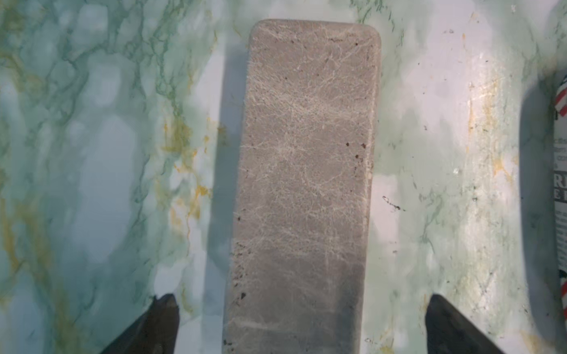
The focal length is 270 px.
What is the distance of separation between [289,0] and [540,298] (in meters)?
0.219

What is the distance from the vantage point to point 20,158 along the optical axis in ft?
0.621

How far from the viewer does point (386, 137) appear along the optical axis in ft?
0.520

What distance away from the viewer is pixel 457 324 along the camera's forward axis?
0.256 ft

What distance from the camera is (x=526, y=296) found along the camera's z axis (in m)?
0.151

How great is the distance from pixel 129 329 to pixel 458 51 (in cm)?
19.9

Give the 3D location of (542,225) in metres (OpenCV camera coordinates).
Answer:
(0.147, 0.026, 0.149)

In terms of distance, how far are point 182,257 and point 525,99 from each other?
22.3 cm

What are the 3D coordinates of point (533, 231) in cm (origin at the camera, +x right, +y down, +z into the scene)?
(14.2, 2.9, 15.0)

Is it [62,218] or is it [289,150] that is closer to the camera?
[289,150]

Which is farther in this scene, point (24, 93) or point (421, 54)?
point (24, 93)

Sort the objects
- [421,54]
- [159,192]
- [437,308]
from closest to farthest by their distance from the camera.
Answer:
[437,308]
[421,54]
[159,192]

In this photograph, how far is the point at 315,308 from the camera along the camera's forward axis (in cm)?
13.4

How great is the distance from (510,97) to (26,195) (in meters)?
0.308

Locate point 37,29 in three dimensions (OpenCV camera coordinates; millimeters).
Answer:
(-166, -94, 186)

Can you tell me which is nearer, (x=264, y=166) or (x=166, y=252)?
(x=264, y=166)

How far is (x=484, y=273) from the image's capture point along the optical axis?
0.154 m

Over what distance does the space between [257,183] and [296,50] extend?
0.214 ft

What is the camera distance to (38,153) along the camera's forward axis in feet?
0.615

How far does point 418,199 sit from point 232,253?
10.8 centimetres

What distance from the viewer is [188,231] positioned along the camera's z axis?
0.574ft

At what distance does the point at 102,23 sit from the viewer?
180 mm

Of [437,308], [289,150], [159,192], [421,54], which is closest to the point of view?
[437,308]
